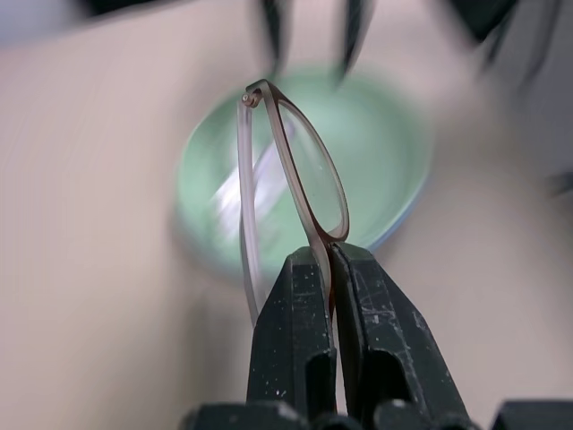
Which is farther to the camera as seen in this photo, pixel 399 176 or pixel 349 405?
pixel 399 176

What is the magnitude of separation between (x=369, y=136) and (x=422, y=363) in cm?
22.4

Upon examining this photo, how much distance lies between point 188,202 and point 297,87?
129 mm

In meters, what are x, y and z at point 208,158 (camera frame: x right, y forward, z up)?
(-0.063, 0.284, 0.047)

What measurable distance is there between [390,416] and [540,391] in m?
0.177

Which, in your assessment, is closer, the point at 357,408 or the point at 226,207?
the point at 357,408

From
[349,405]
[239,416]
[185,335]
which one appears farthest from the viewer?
[185,335]

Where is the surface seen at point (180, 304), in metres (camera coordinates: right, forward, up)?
(-0.074, 0.245, -0.061)

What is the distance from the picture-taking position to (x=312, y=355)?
0.061m

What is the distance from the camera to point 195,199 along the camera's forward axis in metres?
0.262

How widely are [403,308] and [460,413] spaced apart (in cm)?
1.9

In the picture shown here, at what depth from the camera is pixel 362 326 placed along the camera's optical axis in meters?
0.066

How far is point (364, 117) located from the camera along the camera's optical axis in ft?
0.887

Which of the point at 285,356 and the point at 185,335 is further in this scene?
the point at 185,335

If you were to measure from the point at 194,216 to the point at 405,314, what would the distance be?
208mm

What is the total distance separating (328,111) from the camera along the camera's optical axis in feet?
0.921

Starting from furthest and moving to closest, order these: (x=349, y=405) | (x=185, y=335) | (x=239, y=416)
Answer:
(x=185, y=335) > (x=349, y=405) > (x=239, y=416)

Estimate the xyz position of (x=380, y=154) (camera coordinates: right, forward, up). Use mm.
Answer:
(68, 255, 45)

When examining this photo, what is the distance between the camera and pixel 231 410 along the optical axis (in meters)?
0.051

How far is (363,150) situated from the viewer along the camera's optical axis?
0.262 metres

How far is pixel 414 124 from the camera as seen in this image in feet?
0.824

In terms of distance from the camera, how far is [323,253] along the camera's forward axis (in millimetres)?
96
